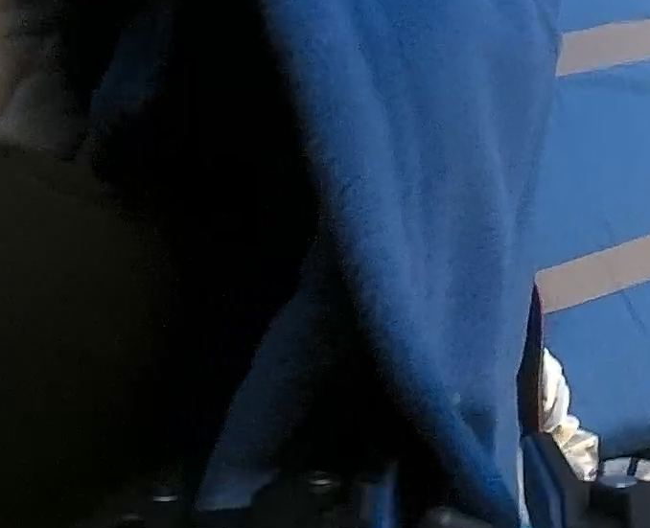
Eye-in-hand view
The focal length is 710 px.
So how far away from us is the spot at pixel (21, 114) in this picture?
23.0 centimetres.
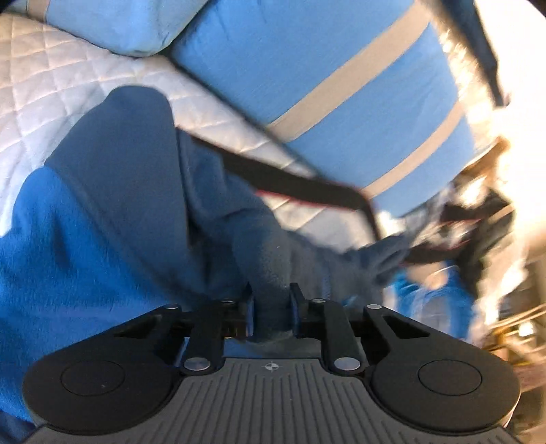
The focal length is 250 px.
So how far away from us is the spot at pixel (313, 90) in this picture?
29.7 centimetres.
